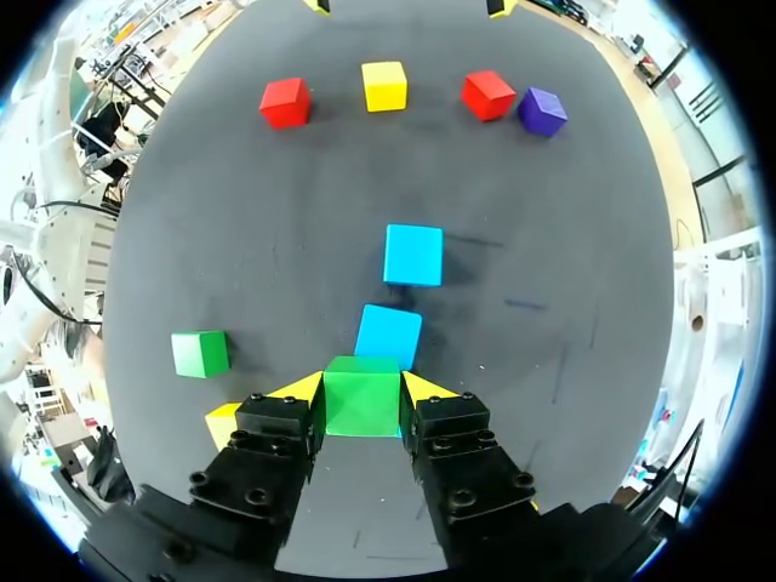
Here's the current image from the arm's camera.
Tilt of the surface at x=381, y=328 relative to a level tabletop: 1 degree
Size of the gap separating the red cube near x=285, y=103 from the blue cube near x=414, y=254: 12 centimeters
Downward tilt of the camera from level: 88 degrees
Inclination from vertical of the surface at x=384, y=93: 5 degrees
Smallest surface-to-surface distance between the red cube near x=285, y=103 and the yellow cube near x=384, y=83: 4 centimeters
